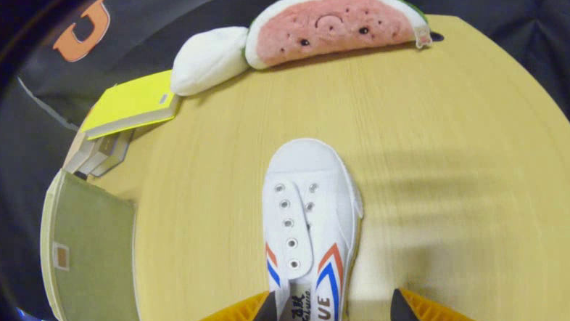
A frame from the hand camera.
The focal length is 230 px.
Input: the depth at the wooden table @ (479, 175)? A rough figure will do. Tell me briefly.
Output: The depth is 18 cm.
Input: Depth reading at the point at (249, 109)? A rough figure will do. Tell me briefly.
Output: Roughly 36 cm from the viewpoint.
Input: Determine the distance from the wooden table @ (479, 175) to the point at (365, 166). A rough figure will do. Tell me briefly.
Output: They're about 13 cm apart.
Input: Depth estimate for the point at (365, 166), please. A rough figure will do. Tell me briefly.
Output: The point at (365, 166) sits about 23 cm away.
Input: So how far away from us is the point at (178, 312) in this picture? A rough figure will do. Tell me briefly.
Output: 22 cm from the camera.
